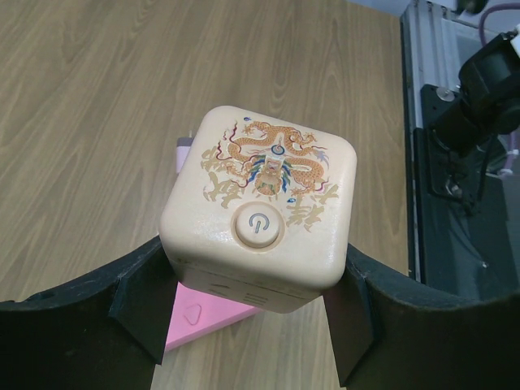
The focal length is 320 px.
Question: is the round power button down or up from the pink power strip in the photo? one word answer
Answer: up

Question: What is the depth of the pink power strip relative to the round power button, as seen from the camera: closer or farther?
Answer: farther

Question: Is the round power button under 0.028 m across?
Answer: Yes

